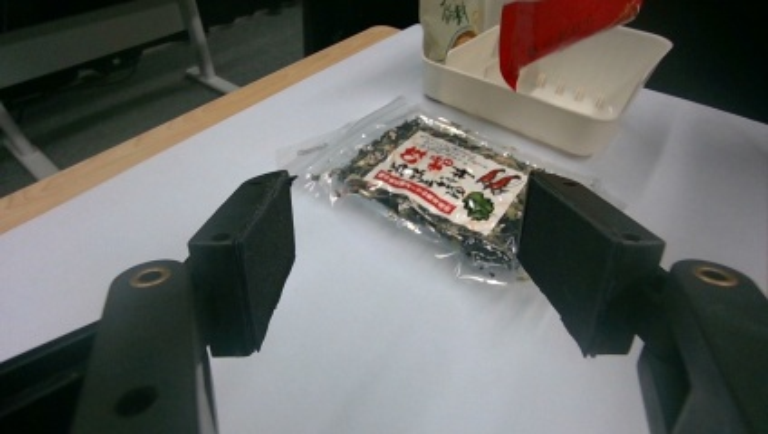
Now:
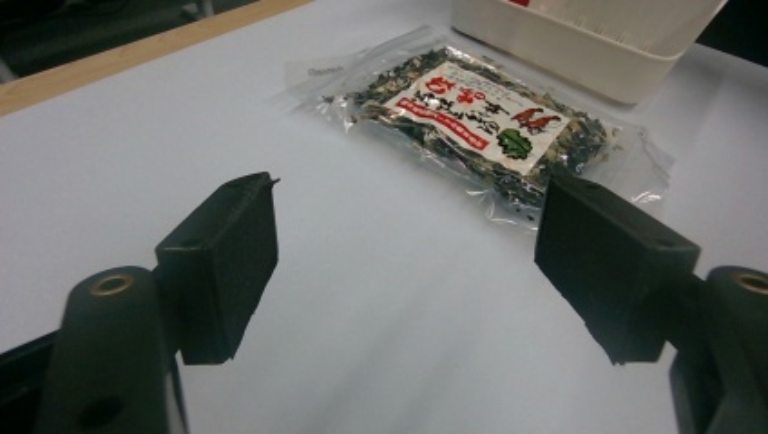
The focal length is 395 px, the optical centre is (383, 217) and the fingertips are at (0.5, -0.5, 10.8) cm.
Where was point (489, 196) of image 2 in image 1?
[456, 257]
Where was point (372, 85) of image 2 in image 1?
[353, 160]
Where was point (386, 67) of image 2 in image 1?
[365, 142]
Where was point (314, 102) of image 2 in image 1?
[302, 180]
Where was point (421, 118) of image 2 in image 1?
[396, 189]
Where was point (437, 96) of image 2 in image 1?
[410, 166]
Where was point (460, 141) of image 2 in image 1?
[430, 208]
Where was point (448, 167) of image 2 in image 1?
[420, 233]
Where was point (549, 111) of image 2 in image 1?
[511, 170]
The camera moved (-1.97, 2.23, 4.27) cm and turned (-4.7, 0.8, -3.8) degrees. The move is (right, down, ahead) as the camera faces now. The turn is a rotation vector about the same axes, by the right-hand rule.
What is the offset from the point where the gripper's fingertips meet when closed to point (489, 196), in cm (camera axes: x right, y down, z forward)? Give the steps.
In image 1: (456, 257)
Lens distortion: small
Without the rotation = (456, 257) rotated by (4.7, -0.8, 3.8) degrees = (448, 229)
Parallax in x = 448 − 489 = -41 px
Pixels from centre = 448 − 383 = 65 px
Depth = (focal length × move right − pixels from centre × move ahead) ÷ parallax = (395 × (-1.97) − 65 × 4.27) ÷ (-41) = (-778.15 − 277.55) ÷ (-41) = -1055.7 ÷ (-41) = 25.7 cm
Right of the camera = (x − centre x) × depth ÷ focal length = (489 − 383) × 25.7 ÷ 395 = 6.9 cm
Down from the camera = (y − centre y) × depth ÷ focal length = (196 − 217) × 25.7 ÷ 395 = -1.4 cm
Offset = (right, down, depth) − fingertips = (6.9, -1.4, 25.7) − (0.5, -0.5, 10.8) = (6.4, -0.9, 14.9) cm
Is that point where the fingertips would close? no
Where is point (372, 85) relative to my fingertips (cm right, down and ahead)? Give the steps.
In image 1: (353, 160)
Lens distortion: small
Without the rotation = (353, 160) rotated by (4.7, -0.8, 3.8) degrees = (352, 124)
Parallax in y = 124 − 85 = 39 px
Pixels from centre = 124 − 217 = -93 px
Depth = (focal length × move down − pixels from centre × move ahead) ÷ parallax = (395 × 2.23 − (-93) × 4.27) ÷ 39 = (880.85 − (-397.11)) ÷ 39 = 1277.96 ÷ 39 = 32.8 cm
Right of the camera = (x − centre x) × depth ÷ focal length = (372 − 383) × 32.8 ÷ 395 = -0.9 cm
Down from the camera = (y − centre y) × depth ÷ focal length = (85 − 217) × 32.8 ÷ 395 = -11.0 cm
Offset = (right, down, depth) − fingertips = (-0.9, -11.0, 32.8) − (0.5, -0.5, 10.8) = (-1.4, -10.5, 22.0) cm
Is that point where the fingertips would close? no
